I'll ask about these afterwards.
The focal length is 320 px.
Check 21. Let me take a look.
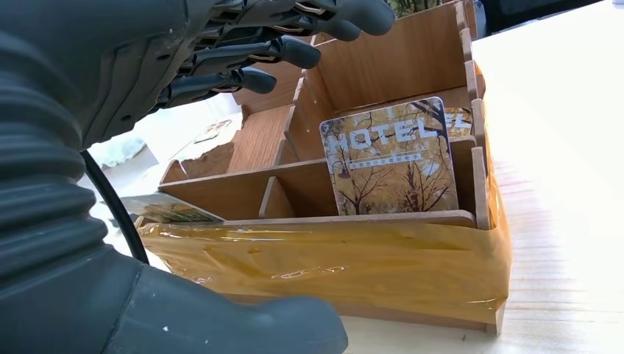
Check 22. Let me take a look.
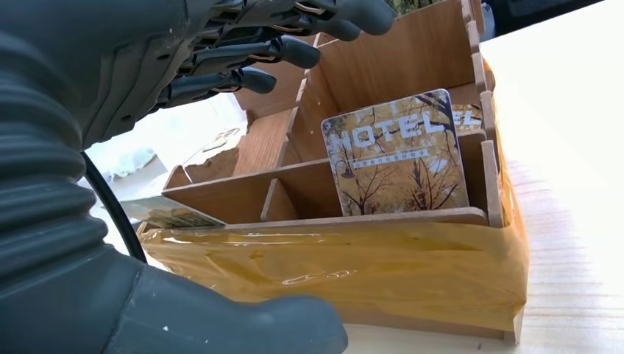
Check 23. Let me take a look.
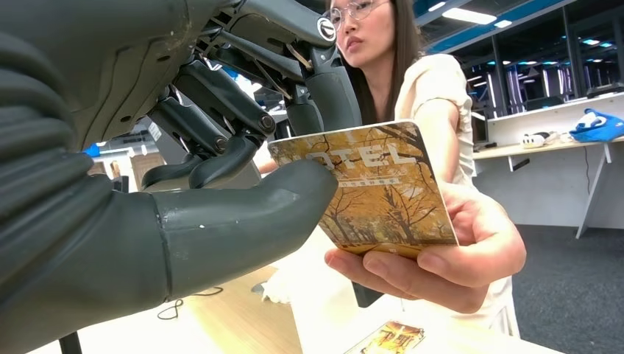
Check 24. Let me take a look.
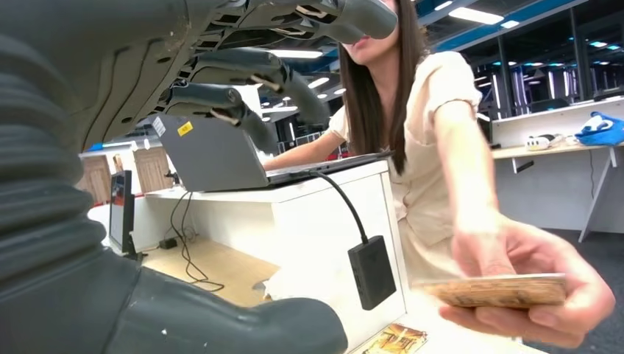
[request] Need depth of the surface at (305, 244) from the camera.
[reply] 401 millimeters.
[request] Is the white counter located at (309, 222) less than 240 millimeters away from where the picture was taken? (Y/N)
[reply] N.
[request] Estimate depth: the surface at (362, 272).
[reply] 337 millimeters.
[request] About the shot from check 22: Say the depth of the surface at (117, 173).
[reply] 805 millimeters.
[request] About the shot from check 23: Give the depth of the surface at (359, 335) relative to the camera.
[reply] 455 millimeters.
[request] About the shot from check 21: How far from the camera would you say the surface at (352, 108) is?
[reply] 222 millimeters.
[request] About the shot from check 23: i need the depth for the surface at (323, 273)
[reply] 423 millimeters.
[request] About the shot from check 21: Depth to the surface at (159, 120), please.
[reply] 584 millimeters.
